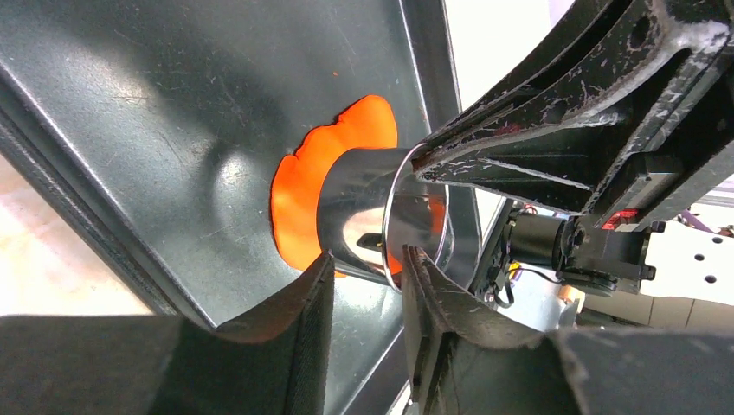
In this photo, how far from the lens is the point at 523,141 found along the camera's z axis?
0.493 ft

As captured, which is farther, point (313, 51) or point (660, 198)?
point (313, 51)

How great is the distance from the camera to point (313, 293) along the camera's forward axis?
96mm

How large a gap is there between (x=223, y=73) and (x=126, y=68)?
0.04 meters

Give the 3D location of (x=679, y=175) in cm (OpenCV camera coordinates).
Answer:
(10.1, -1.1, 12.1)

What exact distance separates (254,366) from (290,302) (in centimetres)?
4.2

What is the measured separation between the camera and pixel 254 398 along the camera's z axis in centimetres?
5.2

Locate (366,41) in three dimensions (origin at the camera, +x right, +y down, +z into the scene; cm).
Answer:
(-0.4, -10.3, 23.2)

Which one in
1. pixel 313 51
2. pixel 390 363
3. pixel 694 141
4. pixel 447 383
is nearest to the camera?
pixel 447 383

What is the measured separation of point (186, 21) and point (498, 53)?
0.32m

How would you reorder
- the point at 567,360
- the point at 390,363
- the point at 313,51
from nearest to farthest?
the point at 567,360, the point at 313,51, the point at 390,363

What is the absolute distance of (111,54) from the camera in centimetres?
13.4

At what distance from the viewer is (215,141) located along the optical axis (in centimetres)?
16.9

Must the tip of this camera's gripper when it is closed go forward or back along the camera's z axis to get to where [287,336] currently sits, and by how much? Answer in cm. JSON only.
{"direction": "back", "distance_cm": 8.6}

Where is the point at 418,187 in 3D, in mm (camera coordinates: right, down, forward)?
(24, -11, 196)

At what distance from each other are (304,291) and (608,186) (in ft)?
0.41

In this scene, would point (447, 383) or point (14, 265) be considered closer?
point (447, 383)

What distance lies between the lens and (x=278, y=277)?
8.28 inches

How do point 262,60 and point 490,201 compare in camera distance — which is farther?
point 490,201

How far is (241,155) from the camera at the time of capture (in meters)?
0.18

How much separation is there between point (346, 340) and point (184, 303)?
0.13m

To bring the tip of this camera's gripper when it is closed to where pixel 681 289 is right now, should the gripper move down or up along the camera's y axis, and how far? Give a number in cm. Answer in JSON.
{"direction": "down", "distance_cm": 5.3}

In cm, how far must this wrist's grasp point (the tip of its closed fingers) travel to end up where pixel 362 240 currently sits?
0.8

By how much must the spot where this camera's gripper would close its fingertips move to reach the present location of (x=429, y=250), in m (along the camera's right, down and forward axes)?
(0.030, 0.003, 0.049)

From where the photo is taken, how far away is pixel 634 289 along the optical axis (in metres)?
0.36

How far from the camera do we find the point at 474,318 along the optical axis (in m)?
0.08

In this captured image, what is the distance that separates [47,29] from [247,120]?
0.08 metres
